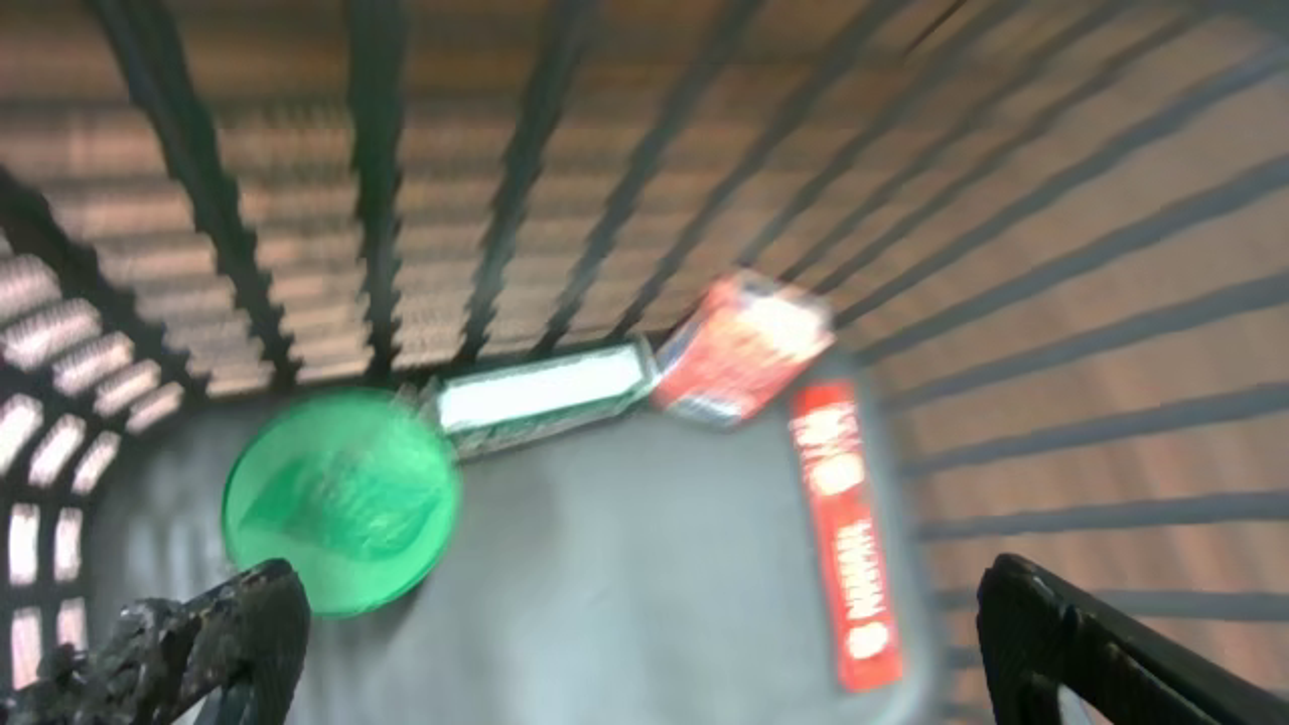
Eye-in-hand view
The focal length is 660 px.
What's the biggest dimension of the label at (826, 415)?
roughly 15.5 cm

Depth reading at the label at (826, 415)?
roughly 35.0 cm

